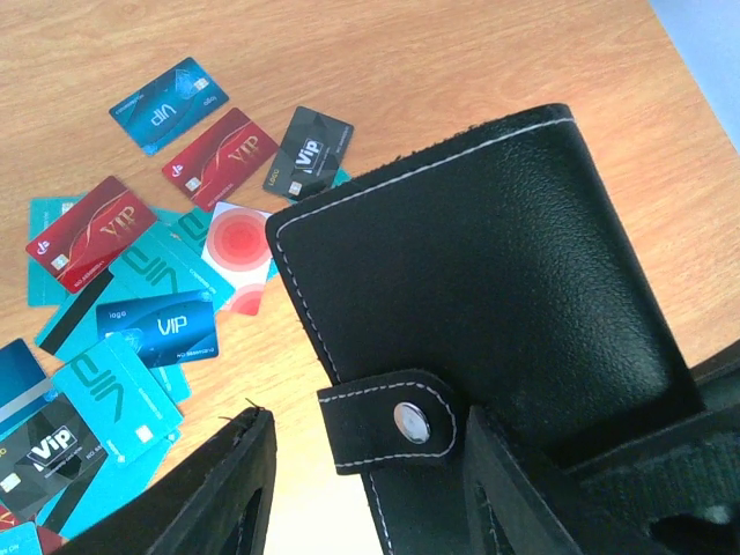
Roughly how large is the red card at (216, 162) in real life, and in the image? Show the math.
Actual size ≈ 8.6 cm
Edge pixels: (183, 192), (258, 126)
Size in pixels = sqrt((258 - 183)^2 + (192 - 126)^2) = 100 px
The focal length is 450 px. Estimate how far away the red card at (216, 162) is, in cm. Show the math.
Distance = focal length * actual size / size in pixels = 450 * 8.6 / 100 = 38.7 cm
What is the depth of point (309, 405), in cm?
35.2
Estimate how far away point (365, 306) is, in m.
0.096
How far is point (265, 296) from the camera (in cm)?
36.3
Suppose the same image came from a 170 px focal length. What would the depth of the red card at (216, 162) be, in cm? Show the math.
Distance = focal length * actual size / size in pixels = 170 * 8.6 / 100 = 14.6 cm
